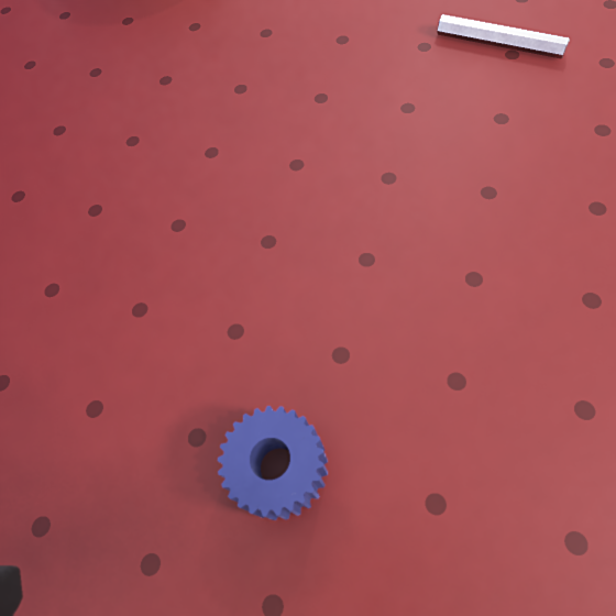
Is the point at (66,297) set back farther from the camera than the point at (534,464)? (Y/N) Y
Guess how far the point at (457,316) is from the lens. Measured from the camera, the point at (457,316) is 19.3 centimeters away.
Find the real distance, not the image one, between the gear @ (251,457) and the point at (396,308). The vector from the gear @ (251,457) to the point at (396,308) has a length of 7.8 centimeters.
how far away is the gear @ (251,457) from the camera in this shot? The camera depth at the gear @ (251,457) is 16.4 centimeters.
